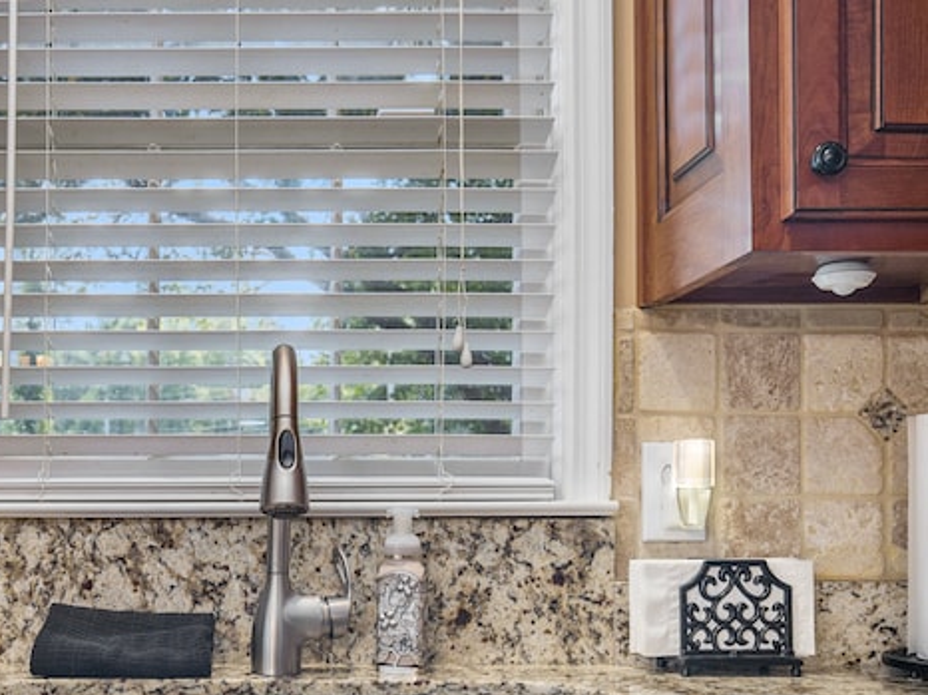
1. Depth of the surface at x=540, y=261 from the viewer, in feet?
7.6
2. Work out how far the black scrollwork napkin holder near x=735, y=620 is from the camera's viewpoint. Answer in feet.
7.2
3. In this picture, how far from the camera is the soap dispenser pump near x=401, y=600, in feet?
7.2
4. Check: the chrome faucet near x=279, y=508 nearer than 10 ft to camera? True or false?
true
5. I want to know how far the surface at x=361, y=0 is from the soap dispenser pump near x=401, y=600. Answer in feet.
2.3
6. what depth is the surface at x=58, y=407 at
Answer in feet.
7.6
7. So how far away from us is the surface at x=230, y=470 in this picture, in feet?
7.5
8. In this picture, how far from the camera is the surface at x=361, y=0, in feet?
7.6
